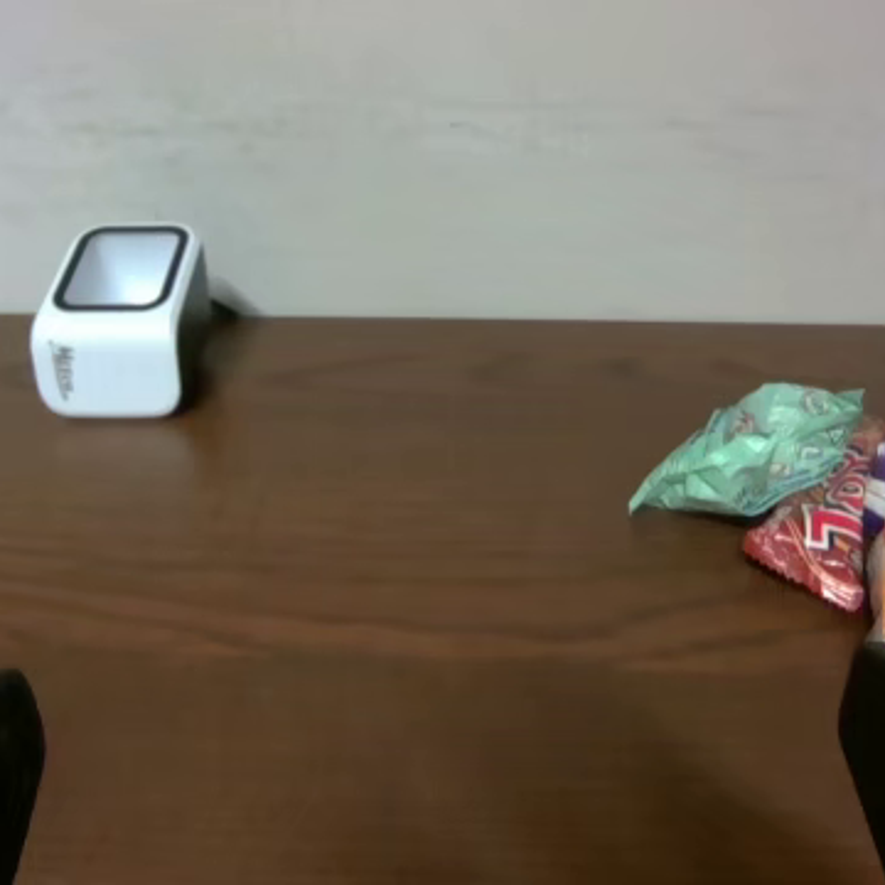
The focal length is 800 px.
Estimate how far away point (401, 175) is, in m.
0.568
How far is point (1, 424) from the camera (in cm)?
49.0
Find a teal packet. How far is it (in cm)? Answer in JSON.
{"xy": [765, 451], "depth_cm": 37.5}
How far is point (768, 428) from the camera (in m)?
0.387
